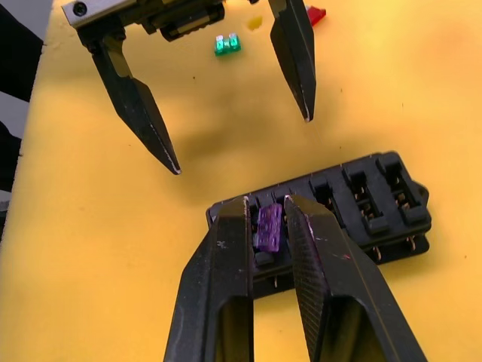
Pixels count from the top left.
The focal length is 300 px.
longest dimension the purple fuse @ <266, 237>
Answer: 2 cm.
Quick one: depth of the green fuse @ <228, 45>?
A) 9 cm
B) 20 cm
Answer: B
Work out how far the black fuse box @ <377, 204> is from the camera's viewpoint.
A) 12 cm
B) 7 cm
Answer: A
